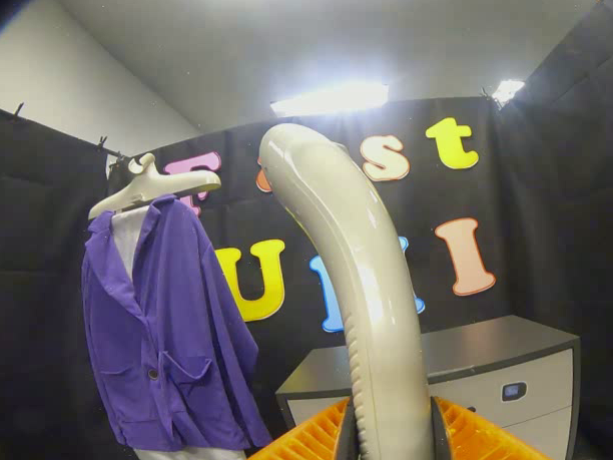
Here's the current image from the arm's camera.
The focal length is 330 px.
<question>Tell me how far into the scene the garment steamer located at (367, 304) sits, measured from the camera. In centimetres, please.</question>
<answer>12.1 cm</answer>
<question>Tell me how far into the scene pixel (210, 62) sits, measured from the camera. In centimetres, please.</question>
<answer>250.3 cm</answer>
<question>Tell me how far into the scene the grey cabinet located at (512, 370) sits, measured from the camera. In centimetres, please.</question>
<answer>38.7 cm</answer>
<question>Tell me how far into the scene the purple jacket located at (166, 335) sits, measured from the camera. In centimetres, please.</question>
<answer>54.0 cm</answer>
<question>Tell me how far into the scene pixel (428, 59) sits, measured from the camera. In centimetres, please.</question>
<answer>251.3 cm</answer>
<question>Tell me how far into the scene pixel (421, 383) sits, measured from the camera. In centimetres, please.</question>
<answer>10.6 cm</answer>
